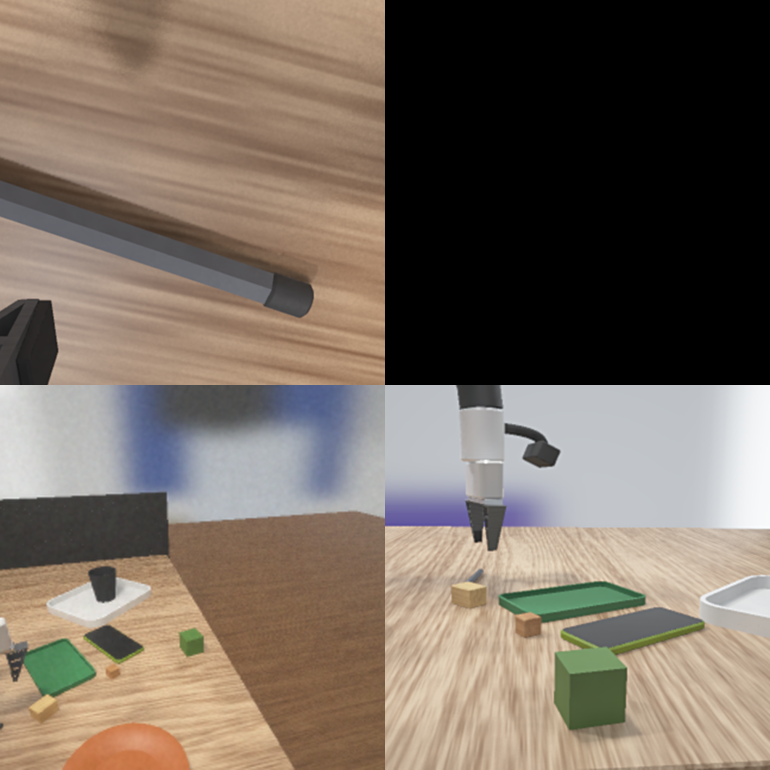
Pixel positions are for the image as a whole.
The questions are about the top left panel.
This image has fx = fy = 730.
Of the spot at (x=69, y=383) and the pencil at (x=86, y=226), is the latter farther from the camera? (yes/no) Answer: No.
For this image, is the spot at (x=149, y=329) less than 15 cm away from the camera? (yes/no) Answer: No.
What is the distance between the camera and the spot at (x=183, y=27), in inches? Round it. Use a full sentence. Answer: The spot at (x=183, y=27) lies at roughly 6 in from the camera.
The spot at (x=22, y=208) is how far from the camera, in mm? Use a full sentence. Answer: The depth of the spot at (x=22, y=208) is 169 mm.
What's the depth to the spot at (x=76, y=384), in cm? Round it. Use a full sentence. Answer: The spot at (x=76, y=384) appears at a camera distance of 20 cm.
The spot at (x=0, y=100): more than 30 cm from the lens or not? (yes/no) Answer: No.
